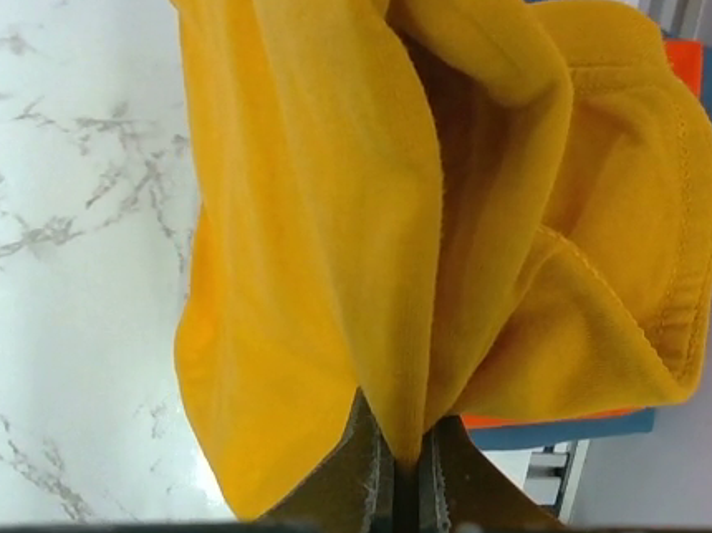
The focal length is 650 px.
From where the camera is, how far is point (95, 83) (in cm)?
31.8

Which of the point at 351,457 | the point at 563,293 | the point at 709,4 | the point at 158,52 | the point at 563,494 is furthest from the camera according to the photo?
the point at 563,494

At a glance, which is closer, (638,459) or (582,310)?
(582,310)

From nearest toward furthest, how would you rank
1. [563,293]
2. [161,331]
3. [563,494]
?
[563,293]
[161,331]
[563,494]

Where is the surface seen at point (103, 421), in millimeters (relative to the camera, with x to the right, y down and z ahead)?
(-131, 81, 345)

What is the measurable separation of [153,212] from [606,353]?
259 millimetres

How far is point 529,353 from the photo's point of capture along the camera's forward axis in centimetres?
12.7

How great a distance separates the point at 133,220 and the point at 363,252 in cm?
24.7

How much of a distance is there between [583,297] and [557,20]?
5.3 cm

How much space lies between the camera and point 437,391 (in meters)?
0.115

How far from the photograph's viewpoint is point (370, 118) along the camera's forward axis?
0.105 m

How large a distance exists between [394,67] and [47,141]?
26.1cm

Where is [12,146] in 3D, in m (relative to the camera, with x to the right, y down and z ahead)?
(-0.156, -0.054, 0.315)

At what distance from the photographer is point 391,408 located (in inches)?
4.37

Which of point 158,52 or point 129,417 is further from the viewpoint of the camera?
point 129,417

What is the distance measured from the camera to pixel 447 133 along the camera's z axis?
0.120 m

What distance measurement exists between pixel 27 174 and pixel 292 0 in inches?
9.89

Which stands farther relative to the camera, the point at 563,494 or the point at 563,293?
the point at 563,494

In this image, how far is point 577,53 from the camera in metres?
0.123

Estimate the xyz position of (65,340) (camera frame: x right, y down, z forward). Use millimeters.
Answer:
(-144, 37, 334)

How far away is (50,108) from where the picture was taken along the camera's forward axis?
1.036 ft

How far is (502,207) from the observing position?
11.4 centimetres

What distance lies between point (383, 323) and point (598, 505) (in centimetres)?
42.2
